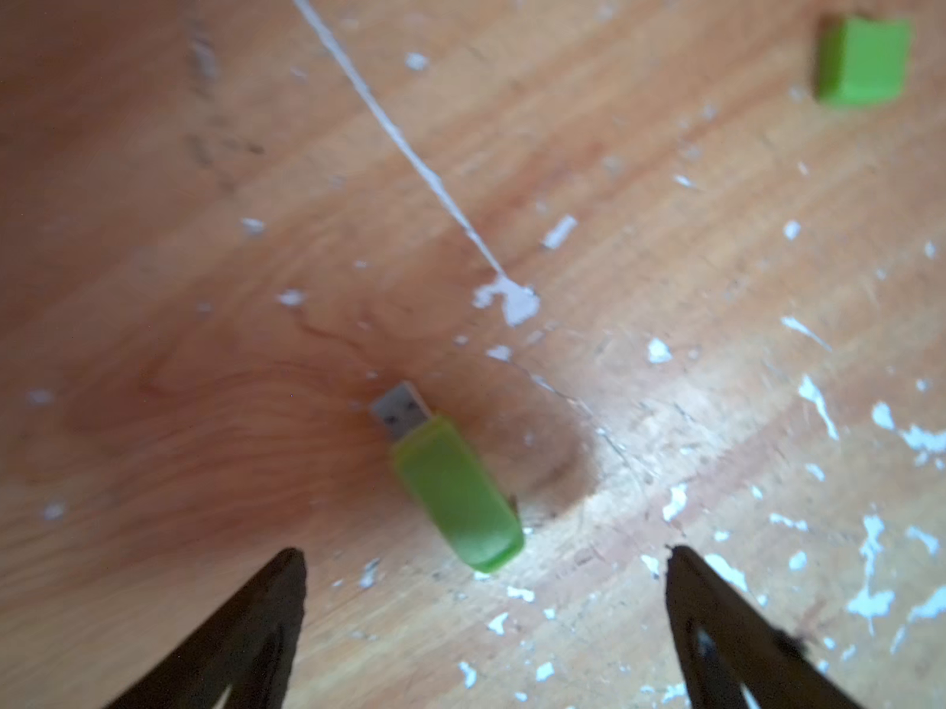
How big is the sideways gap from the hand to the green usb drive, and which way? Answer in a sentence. Measured sideways from the fingers, the position of the green usb drive is 0.8 cm left.
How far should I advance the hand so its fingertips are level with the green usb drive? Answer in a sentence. The forward offset of the green usb drive from the gripper's fingertips along the gripper's axis is 0.9 cm.
